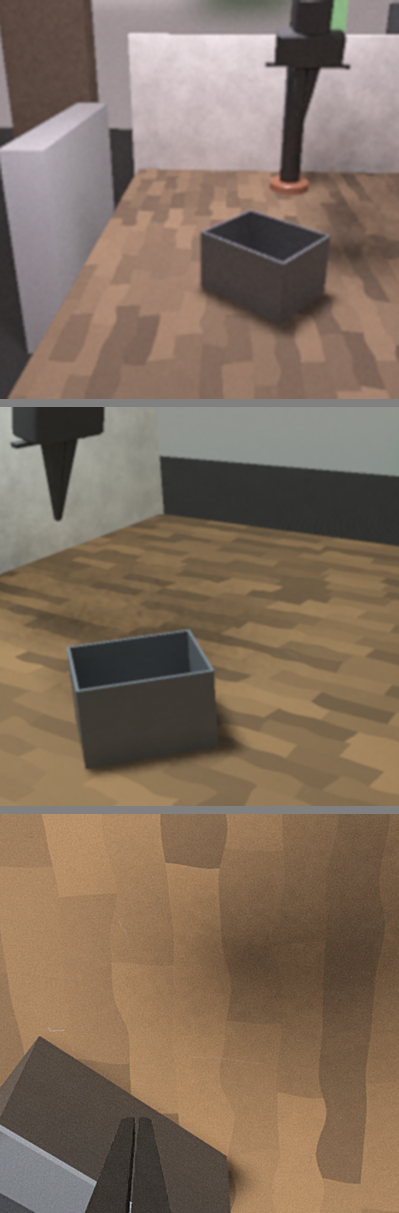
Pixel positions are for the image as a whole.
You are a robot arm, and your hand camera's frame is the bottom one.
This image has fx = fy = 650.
Work out how far left or right the bin at [72, 1137] is from the claw. (Unit: cm) Positive means right. -4.5
Find the distance between the bin at [72, 1137] and the camera. (Unit: cm) 32.7
